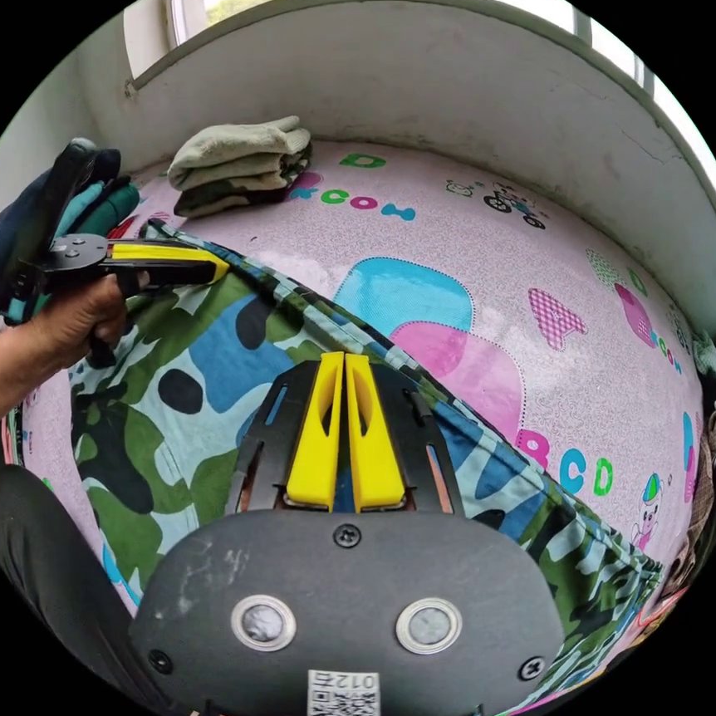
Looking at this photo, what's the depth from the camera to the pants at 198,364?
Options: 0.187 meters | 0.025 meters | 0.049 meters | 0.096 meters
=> 0.187 meters
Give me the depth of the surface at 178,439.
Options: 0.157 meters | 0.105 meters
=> 0.157 meters
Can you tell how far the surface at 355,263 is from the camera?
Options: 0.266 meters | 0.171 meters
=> 0.266 meters
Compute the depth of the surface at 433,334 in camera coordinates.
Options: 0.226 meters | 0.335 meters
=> 0.226 meters
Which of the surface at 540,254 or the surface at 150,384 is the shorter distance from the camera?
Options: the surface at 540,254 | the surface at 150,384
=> the surface at 150,384
